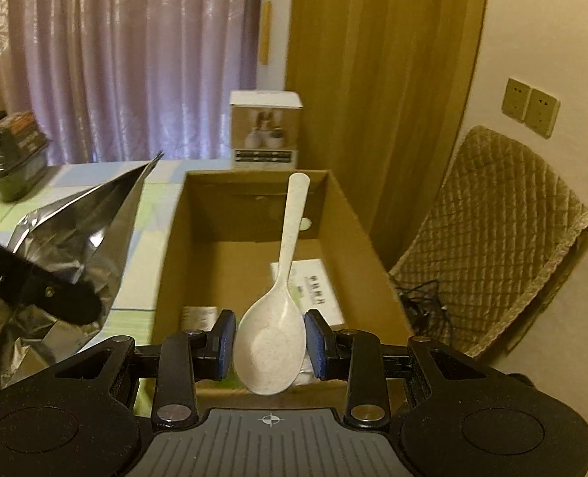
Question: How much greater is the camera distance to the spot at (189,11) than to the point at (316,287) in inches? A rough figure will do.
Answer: 29 inches

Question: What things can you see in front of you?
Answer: I can see a white spoon held in my gripper, an open brown box with a few items in it, a smaller box, a shiny silver bag, curtains, a woven panel and wall sockets or switches.

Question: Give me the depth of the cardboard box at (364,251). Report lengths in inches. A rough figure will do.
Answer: 14 inches

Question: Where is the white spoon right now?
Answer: Between your gripper's fingers

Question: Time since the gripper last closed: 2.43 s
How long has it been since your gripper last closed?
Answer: 2.43 s

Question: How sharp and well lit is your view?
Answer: The view is fairly clear and lit well enough to make out the main objects, though the area by the curtains is brighter.

